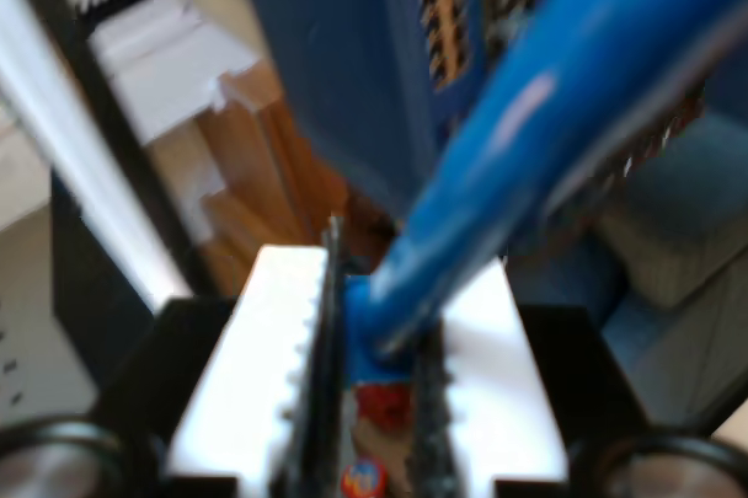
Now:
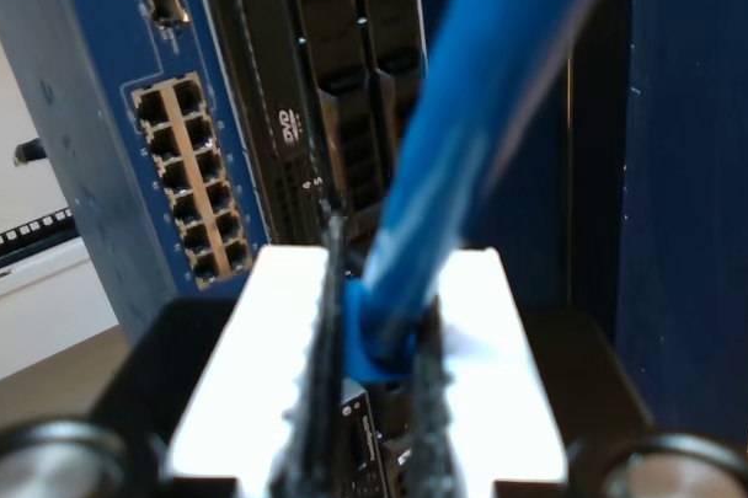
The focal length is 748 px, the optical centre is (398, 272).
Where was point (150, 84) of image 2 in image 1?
out of view
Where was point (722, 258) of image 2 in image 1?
out of view
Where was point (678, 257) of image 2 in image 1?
out of view
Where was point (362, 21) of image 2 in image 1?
out of view
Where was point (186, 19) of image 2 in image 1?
out of view
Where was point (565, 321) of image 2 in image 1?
on the gripper
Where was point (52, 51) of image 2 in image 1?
out of view
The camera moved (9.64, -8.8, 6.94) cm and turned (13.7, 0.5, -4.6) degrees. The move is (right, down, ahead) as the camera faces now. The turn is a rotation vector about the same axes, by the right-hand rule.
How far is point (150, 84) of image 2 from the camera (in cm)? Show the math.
Match in image 1: out of view, so can't triangulate
Depth by eye ≈ 27.7 cm
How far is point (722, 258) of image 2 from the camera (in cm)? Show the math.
Match in image 1: out of view, so can't triangulate
Depth by eye ≈ 42.5 cm
